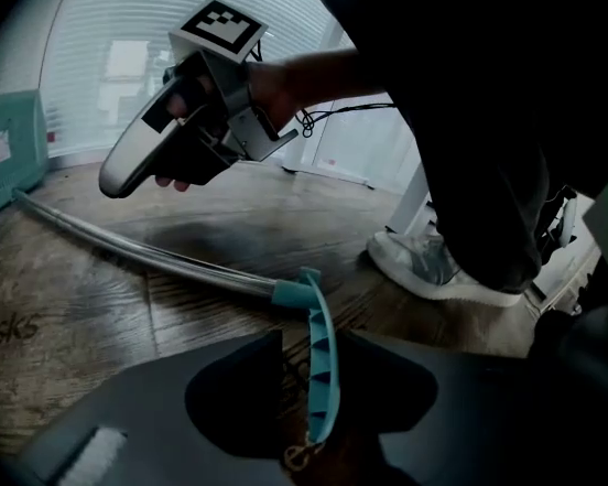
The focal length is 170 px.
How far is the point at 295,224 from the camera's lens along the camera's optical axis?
28.4 centimetres

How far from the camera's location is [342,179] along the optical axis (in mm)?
1019

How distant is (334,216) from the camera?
1.246 ft

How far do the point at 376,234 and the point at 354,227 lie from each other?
0.348 feet

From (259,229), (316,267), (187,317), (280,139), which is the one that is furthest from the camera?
(259,229)

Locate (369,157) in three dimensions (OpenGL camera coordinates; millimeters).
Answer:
(469, 626, -1083)

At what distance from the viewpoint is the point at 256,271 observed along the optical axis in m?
0.17

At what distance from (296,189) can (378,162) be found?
3.418 feet

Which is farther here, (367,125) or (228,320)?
(367,125)

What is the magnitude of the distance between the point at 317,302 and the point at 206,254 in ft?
0.41

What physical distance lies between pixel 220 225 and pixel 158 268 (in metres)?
0.11

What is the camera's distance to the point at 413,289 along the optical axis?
210 millimetres

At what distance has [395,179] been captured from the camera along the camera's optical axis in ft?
4.97

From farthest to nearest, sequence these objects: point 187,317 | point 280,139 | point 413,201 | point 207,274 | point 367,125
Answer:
point 367,125 → point 413,201 → point 280,139 → point 207,274 → point 187,317

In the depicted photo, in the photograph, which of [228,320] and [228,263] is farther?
[228,263]

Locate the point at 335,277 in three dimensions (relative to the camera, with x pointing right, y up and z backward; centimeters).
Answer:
(3.9, -4.2, -19.8)

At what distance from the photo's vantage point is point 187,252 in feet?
0.51

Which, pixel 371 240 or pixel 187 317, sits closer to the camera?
pixel 187 317

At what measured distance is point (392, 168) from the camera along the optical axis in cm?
136.2

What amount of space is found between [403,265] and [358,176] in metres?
1.07

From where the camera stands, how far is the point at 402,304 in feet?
0.62

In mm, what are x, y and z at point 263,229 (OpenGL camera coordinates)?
(-59, 20, -239)

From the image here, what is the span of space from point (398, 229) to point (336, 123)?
0.73 metres
